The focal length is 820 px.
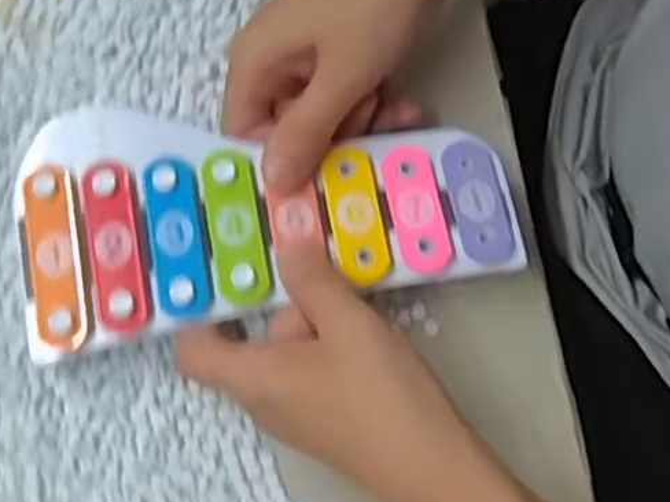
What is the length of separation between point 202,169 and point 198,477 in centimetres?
14.3

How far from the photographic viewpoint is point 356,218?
368 mm

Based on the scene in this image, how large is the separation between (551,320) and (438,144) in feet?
0.348

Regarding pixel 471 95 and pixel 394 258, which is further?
pixel 471 95

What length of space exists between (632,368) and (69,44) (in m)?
0.362

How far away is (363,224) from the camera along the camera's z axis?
0.368m

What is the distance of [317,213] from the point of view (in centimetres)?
37.8

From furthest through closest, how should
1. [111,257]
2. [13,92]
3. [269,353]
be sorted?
1. [13,92]
2. [111,257]
3. [269,353]

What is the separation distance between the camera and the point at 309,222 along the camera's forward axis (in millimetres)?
375

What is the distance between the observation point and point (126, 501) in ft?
1.223

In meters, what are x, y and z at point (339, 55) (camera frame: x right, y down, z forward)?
(0.002, -0.085, 0.356)

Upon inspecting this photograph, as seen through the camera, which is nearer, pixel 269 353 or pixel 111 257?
pixel 269 353

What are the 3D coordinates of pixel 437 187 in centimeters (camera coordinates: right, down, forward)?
(4.7, -2.9, 37.8)

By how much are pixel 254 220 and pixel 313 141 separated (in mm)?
44

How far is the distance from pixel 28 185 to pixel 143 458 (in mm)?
137

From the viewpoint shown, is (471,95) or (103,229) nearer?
(103,229)

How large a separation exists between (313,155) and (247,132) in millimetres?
41

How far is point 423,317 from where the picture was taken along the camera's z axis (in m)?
0.398

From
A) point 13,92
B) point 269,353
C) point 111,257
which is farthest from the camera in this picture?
point 13,92

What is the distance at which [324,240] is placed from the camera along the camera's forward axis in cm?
37.3

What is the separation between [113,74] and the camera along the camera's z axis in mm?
422

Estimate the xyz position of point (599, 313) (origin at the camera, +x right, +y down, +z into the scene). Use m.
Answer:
(0.153, 0.036, 0.481)

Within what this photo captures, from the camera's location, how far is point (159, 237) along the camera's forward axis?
14.62 inches
